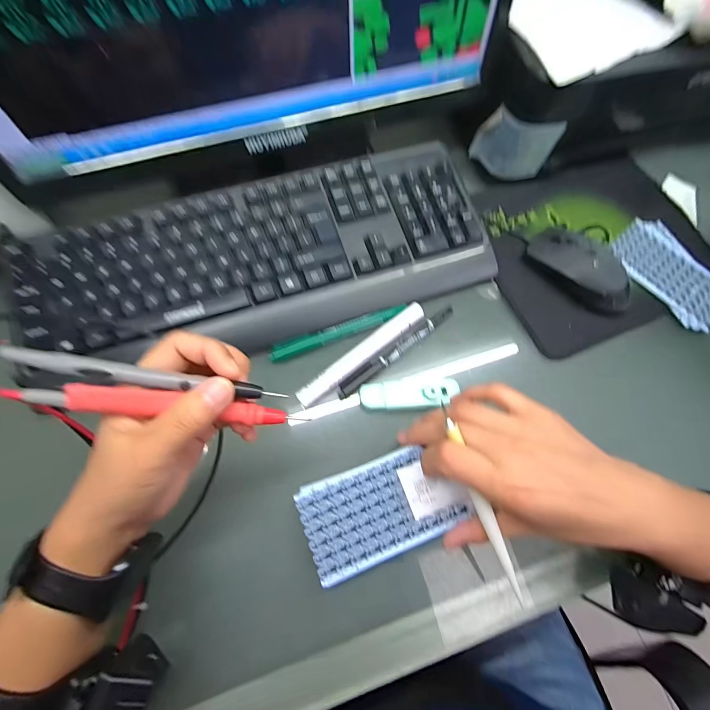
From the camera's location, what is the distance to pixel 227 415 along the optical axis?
7.68 inches

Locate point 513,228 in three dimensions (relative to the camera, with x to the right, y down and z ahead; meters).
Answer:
(0.178, -0.142, 0.387)

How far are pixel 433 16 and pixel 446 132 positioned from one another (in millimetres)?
160

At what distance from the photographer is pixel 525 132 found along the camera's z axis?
1.125 ft

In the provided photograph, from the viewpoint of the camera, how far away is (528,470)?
0.689 ft

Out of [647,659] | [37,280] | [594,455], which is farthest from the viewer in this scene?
[647,659]

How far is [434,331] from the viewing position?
1.100ft

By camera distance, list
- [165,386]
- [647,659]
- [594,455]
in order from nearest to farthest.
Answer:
[165,386]
[594,455]
[647,659]

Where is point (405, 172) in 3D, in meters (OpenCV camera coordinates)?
(0.052, -0.187, 0.354)

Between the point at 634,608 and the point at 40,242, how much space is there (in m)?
0.56

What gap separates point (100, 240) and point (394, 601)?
1.399ft

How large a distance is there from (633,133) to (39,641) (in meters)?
0.70

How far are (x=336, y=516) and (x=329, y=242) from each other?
0.24 metres

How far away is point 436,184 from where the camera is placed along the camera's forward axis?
35.4 cm

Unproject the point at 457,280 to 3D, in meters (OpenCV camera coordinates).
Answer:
(0.103, -0.075, 0.346)

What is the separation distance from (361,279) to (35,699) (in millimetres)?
345

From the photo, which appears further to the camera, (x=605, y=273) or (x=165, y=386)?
(x=605, y=273)

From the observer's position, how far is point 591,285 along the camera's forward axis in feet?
1.11

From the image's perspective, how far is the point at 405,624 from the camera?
265 mm

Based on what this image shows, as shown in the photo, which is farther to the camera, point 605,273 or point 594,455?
point 605,273

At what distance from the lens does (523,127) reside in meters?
0.34

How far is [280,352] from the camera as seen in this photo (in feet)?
1.03

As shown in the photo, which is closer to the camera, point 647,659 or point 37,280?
point 37,280
